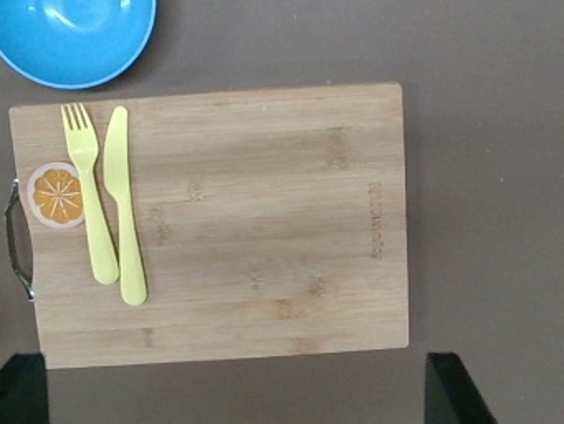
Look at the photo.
[request] The orange at pixel (53, 187) — how wide is it in reality? Use m.
[reply] Approximately 0.046 meters.
[request] Give me the depth of the orange at pixel (53, 187). Use m.
[reply] Approximately 0.541 meters.
[request] How far is the wooden cutting board from me, looking through this camera? Use m.
[reply] Approximately 0.546 meters.
